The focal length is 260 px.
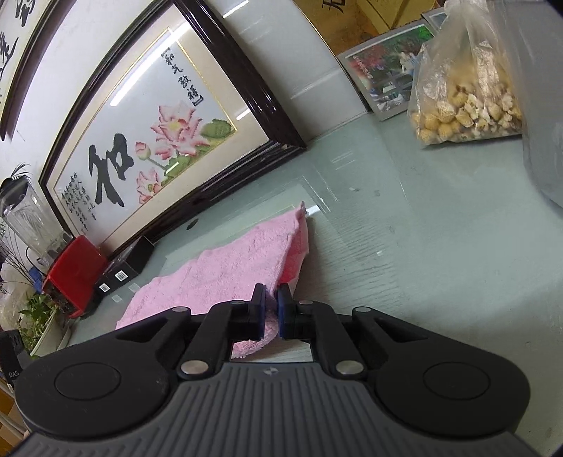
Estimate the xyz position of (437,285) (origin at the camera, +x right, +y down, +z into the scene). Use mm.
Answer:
(97, 33, 131)

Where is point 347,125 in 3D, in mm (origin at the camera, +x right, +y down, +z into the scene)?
(130, -183, 423)

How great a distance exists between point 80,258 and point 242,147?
541 mm

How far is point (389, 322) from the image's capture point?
78 millimetres

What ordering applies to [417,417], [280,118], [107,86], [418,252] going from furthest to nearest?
[107,86]
[280,118]
[418,252]
[417,417]

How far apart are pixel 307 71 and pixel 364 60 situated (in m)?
0.124

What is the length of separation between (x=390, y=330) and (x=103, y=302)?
69.3 cm

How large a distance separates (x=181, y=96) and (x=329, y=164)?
0.327m

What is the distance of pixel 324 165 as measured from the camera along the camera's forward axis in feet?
1.167

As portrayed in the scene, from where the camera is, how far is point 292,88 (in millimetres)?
451

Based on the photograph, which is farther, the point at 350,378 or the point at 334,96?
the point at 334,96

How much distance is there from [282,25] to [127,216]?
1.922 feet

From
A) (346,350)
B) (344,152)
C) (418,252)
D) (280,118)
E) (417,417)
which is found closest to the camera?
(417,417)

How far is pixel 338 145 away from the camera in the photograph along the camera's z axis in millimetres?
383

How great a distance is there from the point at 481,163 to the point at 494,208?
5.9cm

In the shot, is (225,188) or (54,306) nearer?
(225,188)

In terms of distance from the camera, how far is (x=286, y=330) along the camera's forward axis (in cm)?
9.4

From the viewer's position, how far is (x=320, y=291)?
0.190 m

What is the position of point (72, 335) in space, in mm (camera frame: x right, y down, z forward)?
(-588, 310, 554)

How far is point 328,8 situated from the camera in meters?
0.318

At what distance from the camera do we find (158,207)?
0.583 metres

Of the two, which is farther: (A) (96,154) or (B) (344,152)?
(A) (96,154)

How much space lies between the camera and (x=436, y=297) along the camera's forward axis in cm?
12.6
